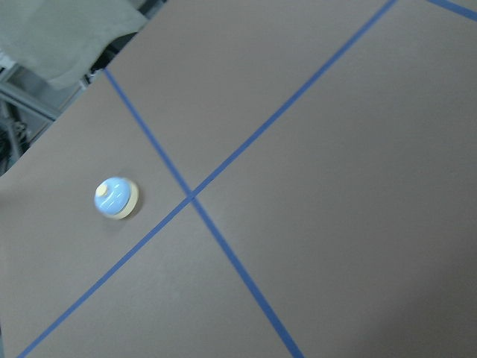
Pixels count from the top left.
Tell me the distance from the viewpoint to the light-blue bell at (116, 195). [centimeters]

roughly 53.3 centimeters

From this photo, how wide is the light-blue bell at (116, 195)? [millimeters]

roughly 63 millimeters

